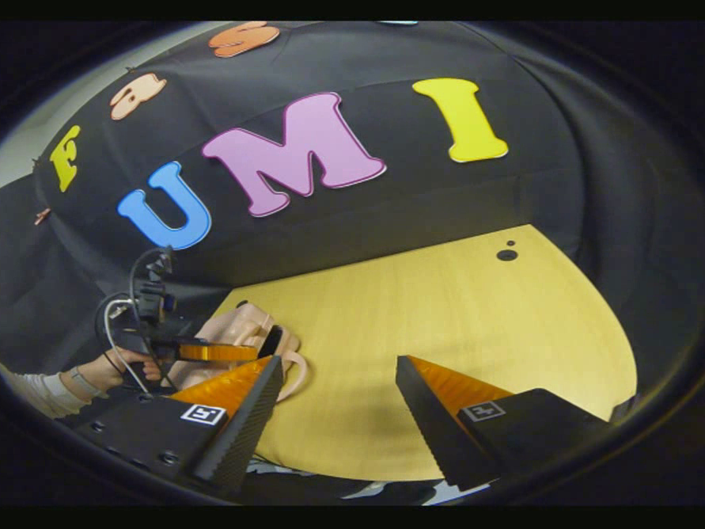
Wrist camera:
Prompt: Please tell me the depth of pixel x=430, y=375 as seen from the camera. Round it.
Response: The camera is 4 inches from pixel x=430, y=375.

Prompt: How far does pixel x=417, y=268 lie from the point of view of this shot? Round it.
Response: The depth is 24 inches.

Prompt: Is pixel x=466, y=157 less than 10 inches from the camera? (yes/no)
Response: No.

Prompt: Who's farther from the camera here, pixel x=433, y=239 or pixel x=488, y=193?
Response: The farther one is pixel x=433, y=239.

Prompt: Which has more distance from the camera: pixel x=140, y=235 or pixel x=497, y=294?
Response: Pixel x=140, y=235 is further away.

